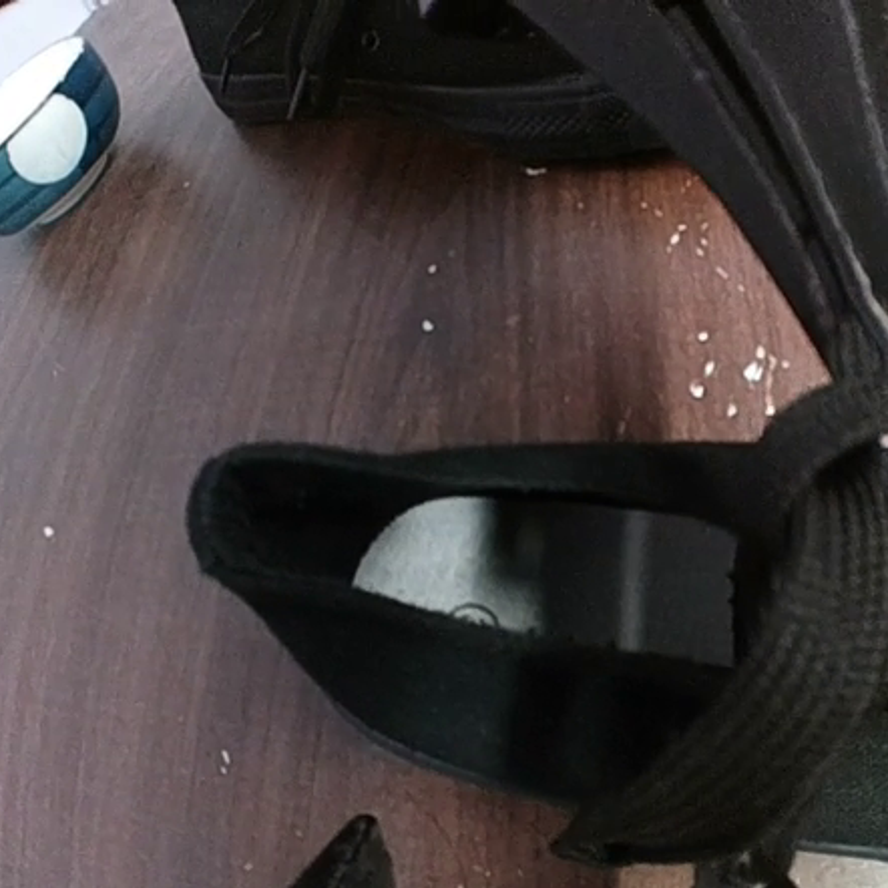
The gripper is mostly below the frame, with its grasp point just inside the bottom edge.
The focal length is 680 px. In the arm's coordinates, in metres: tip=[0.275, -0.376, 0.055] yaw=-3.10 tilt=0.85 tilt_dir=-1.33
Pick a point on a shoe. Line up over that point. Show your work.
Shoe: at (561, 119)
Where the gripper would land: (588, 829)
Error right in the picture ~ 0.001 m
Error up in the picture ~ 0.190 m
Picture right, in the arm's axes = (cos(yaw), sin(yaw)) = (cos(-3.10), sin(-3.10)) = (-0.999, -0.042)
Picture up, in the arm's axes = (-sin(yaw), cos(yaw)) = (0.042, -0.999)
Move = error right * picture right + error up * picture up = 0.001 * (-0.999, -0.042) + 0.190 * (0.042, -0.999) = (0.007, -0.190) m
Goal = tip + move = (0.275, -0.376) + (0.007, -0.190) = (0.282, -0.566) m
Distance to move = sqrt(0.007**2 + (-0.190)**2) = 0.190 m
Lined up to begin with (within 0.02 m)? 0.190 >= 0.02, so no
